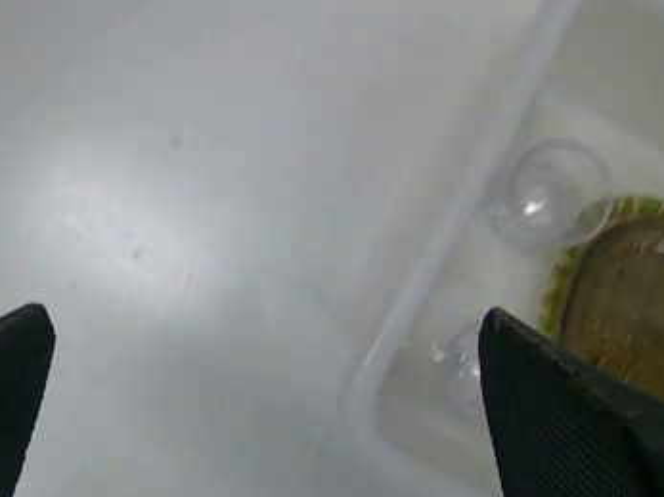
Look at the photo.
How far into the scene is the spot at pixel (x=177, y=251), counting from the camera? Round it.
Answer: 49 cm
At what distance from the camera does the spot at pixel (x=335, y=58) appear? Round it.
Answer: 52 cm
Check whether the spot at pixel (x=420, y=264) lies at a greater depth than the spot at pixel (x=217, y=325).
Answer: No
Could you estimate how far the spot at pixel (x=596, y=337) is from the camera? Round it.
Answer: 48 cm
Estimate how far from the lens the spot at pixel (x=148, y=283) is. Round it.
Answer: 49 cm
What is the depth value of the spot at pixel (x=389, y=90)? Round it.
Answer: 52 cm
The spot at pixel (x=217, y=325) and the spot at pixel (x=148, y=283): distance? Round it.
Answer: 5 cm
